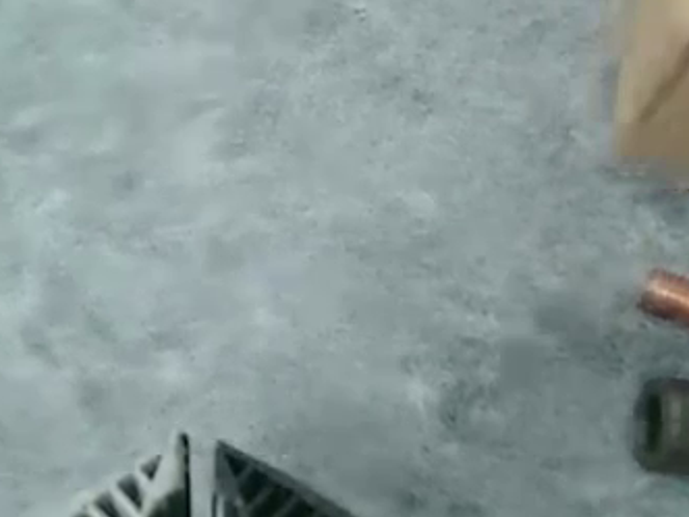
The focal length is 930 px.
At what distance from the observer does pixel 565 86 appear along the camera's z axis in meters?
0.200

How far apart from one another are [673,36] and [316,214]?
0.243ft

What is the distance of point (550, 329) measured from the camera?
17.6cm

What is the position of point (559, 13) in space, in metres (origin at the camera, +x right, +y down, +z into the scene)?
(0.046, -0.052, 0.208)

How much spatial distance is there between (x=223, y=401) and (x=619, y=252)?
8.1 cm

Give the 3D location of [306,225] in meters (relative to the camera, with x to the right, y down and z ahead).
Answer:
(-0.007, -0.006, 0.181)

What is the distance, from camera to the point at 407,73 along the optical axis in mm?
199

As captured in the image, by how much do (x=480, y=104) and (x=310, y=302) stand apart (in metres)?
0.056

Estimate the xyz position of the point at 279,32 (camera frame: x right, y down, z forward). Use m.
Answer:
(-0.014, -0.047, 0.201)

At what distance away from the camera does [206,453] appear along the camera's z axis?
162mm

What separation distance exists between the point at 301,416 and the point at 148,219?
49 millimetres

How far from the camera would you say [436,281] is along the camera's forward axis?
0.585 ft

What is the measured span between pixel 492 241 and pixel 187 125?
0.065 m

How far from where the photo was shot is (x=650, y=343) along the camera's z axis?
17.7 centimetres

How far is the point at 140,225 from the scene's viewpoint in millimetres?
179

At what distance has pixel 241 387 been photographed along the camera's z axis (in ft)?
0.547

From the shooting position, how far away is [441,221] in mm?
184

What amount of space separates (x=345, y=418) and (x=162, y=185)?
0.058m
